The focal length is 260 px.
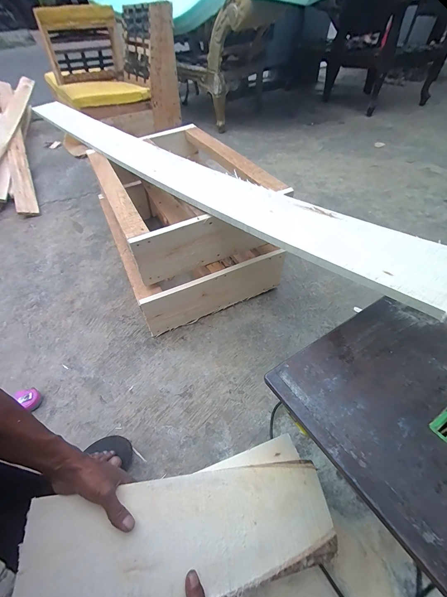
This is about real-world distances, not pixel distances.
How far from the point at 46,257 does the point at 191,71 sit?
5.361 ft

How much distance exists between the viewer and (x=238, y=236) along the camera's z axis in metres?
0.75

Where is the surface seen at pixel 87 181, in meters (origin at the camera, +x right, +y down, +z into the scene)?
(-0.765, -0.640, 1.437)

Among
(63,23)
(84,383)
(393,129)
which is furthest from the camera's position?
(393,129)

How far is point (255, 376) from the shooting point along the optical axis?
2.290 feet

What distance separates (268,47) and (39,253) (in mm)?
1935

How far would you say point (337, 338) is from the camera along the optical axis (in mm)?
499

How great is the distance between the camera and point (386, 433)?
0.39 meters

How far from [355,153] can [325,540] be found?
5.914 feet

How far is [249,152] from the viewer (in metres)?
1.64

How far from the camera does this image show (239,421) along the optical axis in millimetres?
620

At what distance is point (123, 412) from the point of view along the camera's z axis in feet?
2.06

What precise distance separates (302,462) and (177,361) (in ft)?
1.33

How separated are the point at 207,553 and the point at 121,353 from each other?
53.1 cm

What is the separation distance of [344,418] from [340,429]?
20 mm

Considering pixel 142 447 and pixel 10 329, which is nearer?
pixel 142 447

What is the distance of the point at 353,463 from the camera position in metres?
0.36

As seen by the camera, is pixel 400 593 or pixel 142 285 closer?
pixel 400 593

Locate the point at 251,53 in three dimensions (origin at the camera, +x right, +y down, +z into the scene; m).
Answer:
(0.156, -1.469, 1.695)

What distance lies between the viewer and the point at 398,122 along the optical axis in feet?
6.31

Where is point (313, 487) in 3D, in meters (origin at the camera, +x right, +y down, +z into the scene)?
(0.157, 0.336, 0.439)

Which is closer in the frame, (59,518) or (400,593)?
(59,518)

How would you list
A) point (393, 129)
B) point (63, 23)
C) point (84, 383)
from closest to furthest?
1. point (84, 383)
2. point (63, 23)
3. point (393, 129)
